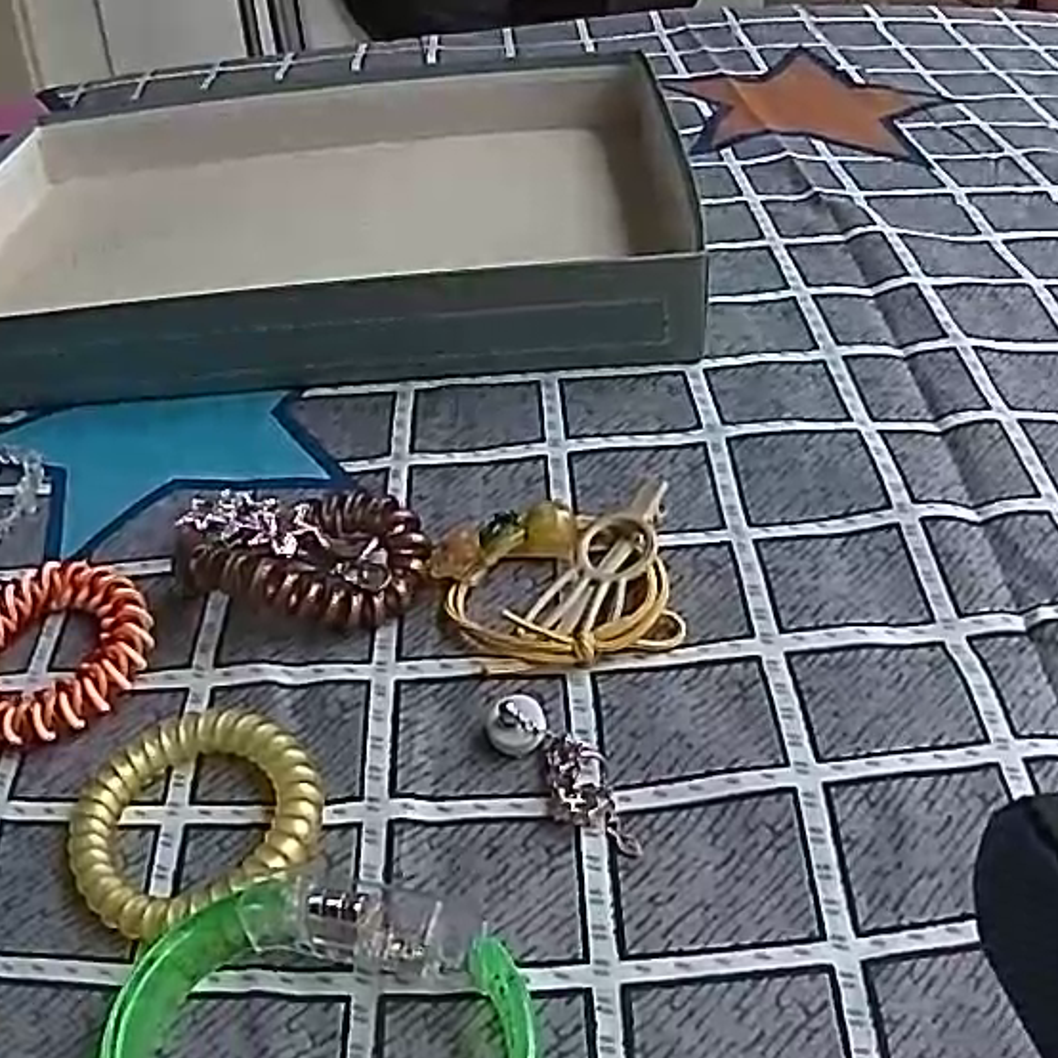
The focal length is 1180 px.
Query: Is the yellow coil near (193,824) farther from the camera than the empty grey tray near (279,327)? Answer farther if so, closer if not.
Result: closer
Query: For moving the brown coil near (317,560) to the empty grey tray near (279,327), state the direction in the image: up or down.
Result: up
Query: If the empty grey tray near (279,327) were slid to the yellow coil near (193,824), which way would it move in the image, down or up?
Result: down
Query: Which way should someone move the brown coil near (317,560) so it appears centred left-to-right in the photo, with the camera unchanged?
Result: right
